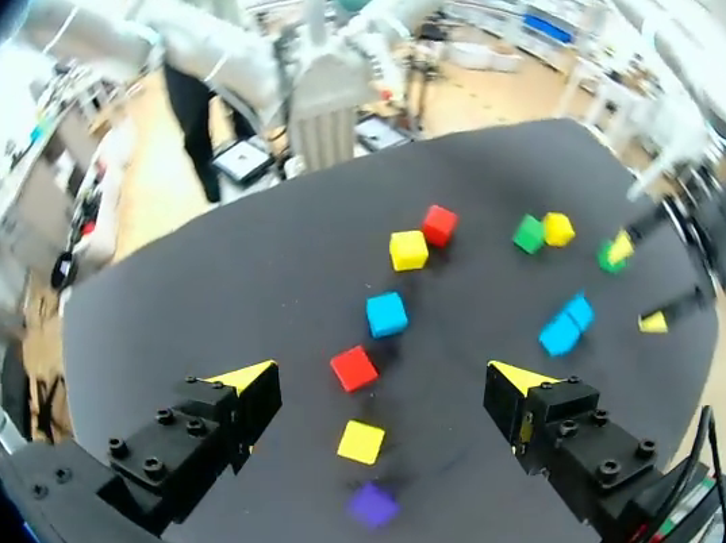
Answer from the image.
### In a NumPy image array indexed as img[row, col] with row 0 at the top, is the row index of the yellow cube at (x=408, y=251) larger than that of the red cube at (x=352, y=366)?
No

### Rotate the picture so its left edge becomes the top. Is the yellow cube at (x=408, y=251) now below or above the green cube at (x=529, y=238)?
Above

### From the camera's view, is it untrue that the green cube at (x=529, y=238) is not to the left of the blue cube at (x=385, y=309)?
No

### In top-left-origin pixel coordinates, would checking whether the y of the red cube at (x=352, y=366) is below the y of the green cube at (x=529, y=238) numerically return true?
No

